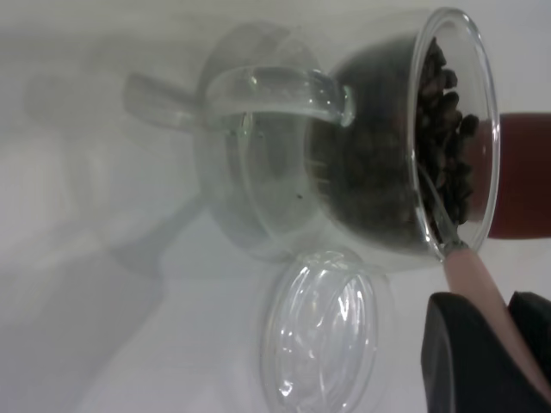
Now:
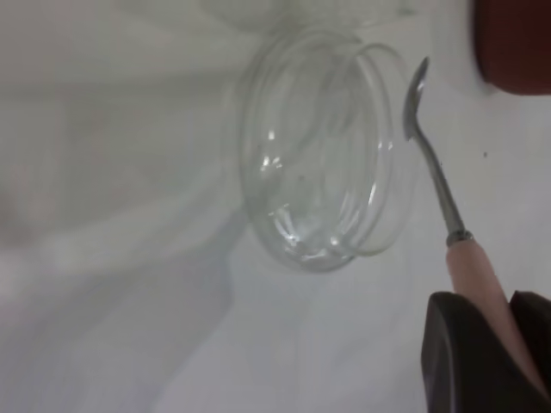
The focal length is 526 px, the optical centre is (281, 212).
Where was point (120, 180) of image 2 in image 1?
[192, 379]
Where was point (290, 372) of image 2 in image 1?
out of view
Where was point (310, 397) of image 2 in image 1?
out of view
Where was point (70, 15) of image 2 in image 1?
[168, 276]
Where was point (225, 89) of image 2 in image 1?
[262, 294]
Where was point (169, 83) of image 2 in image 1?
[225, 301]
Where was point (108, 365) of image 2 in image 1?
out of view
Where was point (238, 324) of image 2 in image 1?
out of view
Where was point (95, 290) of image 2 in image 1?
out of view
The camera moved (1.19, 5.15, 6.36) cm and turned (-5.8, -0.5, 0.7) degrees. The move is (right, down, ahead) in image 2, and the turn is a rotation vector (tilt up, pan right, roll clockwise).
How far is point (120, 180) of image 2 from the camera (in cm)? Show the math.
In image 1: (192, 379)
Lens distortion: small
Corrected for the turn = (192, 379) rotated by (5.8, 0.5, -0.7) degrees = (201, 323)
Disparity in y = 323 - 180 = 143 px
Pixels from centre = 323 - 212 = 111 px
Depth = (focal length * move down - pixels from centre * move ahead) / disparity = (526 * 5.15 - 111 * 6.36) / 143 = (2708.9 - 705.96) / 143 = 2002.94 / 143 = 14.0 cm
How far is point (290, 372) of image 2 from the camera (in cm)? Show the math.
In image 1: out of view, so can't triangulate
Estimated depth: about 20.8 cm
